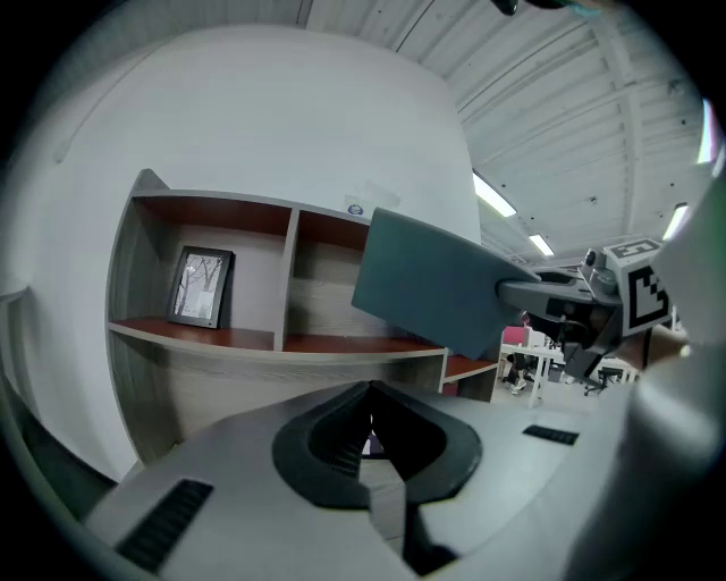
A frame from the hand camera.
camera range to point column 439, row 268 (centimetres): 19.3
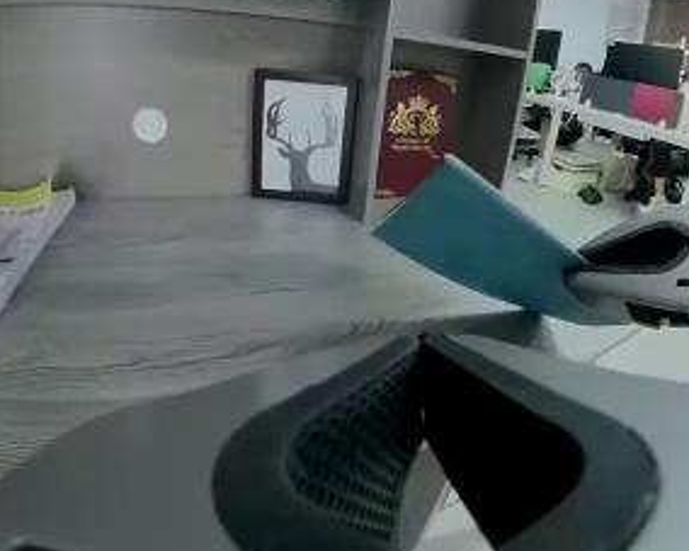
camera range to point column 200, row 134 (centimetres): 51.2
